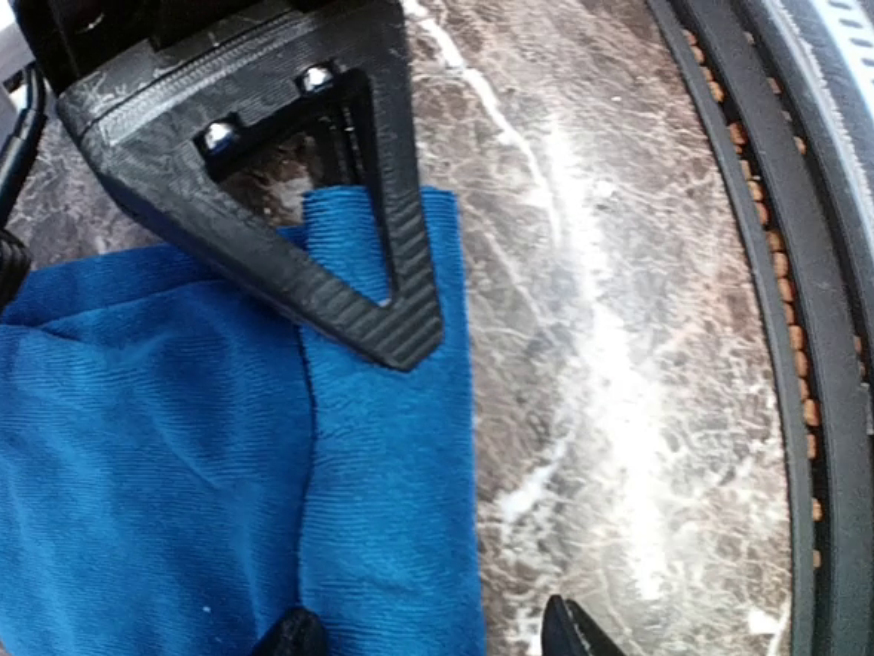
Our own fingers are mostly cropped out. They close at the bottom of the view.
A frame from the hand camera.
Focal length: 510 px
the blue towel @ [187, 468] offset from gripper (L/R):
0.066 metres left
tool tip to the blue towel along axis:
0.040 metres
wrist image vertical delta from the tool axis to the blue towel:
0.009 metres up
